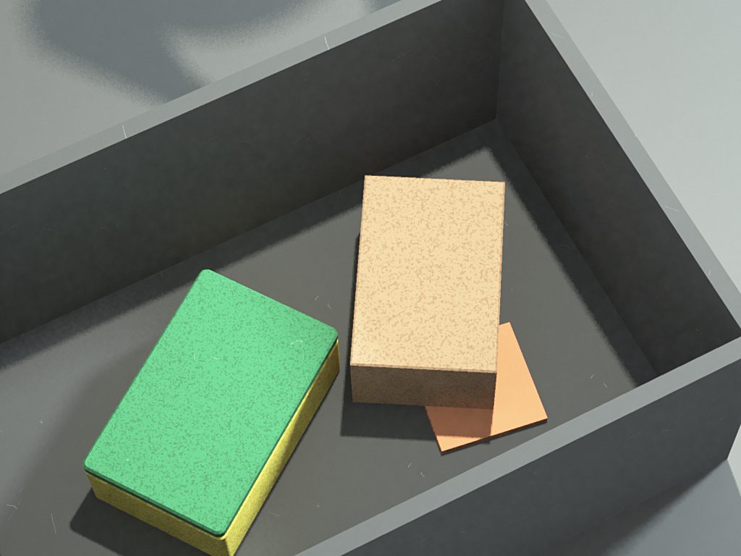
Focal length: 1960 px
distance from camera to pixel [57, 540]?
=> about 82.4 cm
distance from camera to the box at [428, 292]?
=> about 82.3 cm
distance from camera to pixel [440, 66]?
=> about 84.5 cm
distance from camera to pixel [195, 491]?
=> about 79.3 cm
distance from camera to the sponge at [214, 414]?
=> about 80.8 cm
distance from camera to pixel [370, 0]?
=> about 94.5 cm
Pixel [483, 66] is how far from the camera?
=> about 86.3 cm
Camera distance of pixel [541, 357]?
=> about 85.7 cm
